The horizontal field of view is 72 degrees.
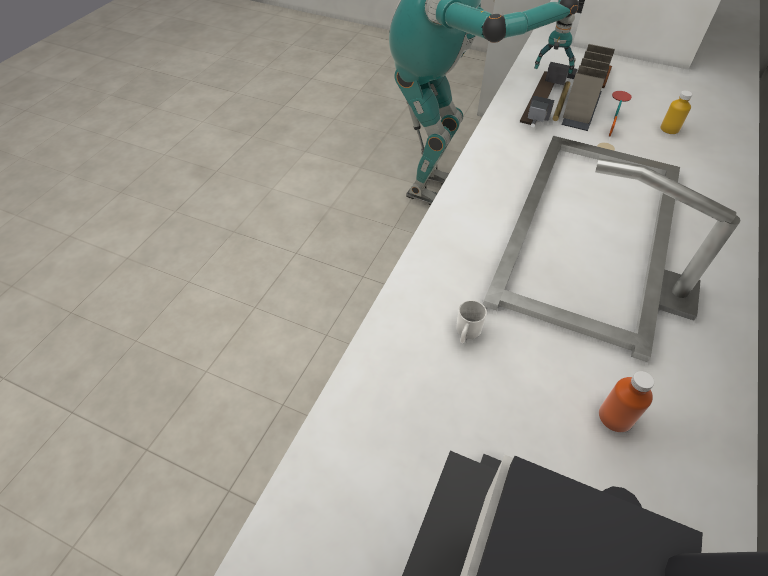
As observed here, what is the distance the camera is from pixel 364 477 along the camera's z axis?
117.7cm

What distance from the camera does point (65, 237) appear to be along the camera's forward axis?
2.929 m

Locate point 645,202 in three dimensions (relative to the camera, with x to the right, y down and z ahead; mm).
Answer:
(861, -282, 1756)

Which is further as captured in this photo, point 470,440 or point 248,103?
point 248,103

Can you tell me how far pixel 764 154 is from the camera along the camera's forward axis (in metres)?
3.013

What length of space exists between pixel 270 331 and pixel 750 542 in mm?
1963

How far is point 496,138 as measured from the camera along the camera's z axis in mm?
1978

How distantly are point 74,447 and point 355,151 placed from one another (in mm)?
2254

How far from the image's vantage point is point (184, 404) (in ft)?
7.529

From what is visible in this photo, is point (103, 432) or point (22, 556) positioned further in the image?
point (103, 432)

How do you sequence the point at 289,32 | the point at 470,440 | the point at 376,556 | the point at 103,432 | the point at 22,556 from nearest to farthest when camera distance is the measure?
the point at 376,556
the point at 470,440
the point at 22,556
the point at 103,432
the point at 289,32

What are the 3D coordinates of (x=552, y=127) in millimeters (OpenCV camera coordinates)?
(640, -609, 2023)

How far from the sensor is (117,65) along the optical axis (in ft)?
13.473

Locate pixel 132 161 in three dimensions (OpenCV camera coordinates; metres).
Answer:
(-1.584, -0.797, 3.356)

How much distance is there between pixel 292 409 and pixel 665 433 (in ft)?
4.876

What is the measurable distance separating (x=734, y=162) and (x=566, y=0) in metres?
0.843

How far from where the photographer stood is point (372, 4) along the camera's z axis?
439.6 centimetres

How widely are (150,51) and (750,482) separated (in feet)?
15.358

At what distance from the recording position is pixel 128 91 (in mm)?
3872

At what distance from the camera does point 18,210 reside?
120.70 inches

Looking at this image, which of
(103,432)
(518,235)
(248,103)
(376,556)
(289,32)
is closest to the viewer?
(376,556)

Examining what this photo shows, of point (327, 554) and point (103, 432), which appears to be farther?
point (103, 432)

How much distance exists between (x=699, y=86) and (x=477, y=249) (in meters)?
1.388
